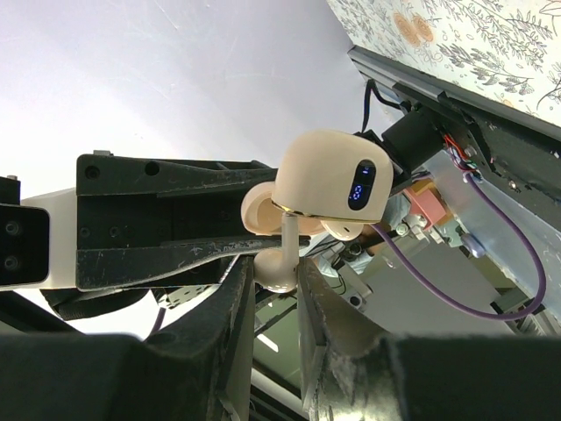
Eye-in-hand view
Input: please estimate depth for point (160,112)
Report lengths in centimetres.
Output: It's roughly 72.6cm from the lens.
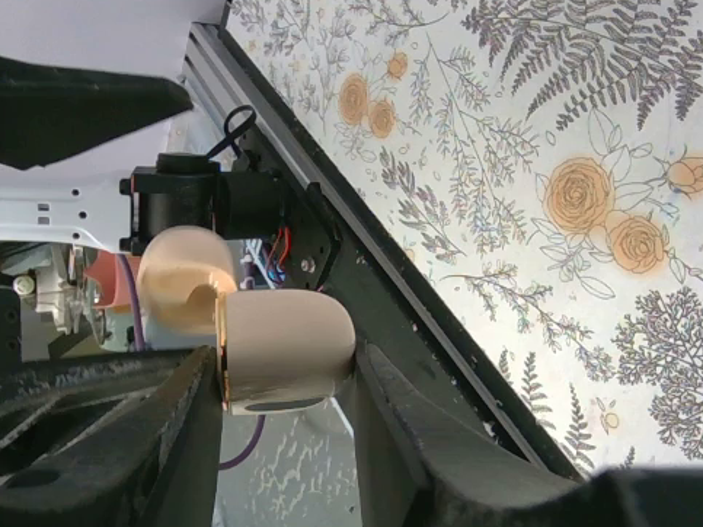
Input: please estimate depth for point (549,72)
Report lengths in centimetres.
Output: It's roughly 35.2cm from the lens.
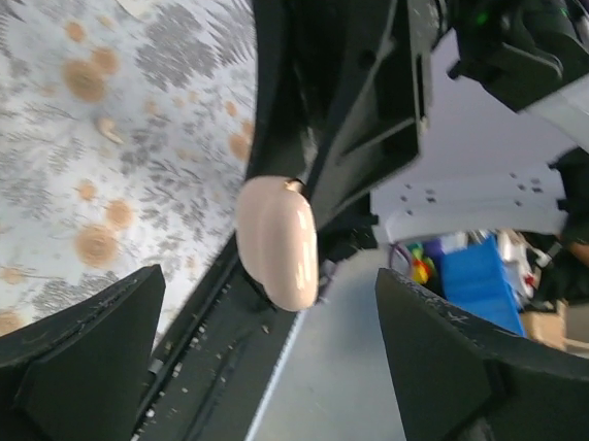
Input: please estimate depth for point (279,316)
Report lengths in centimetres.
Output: It's roughly 57.5cm from the lens.
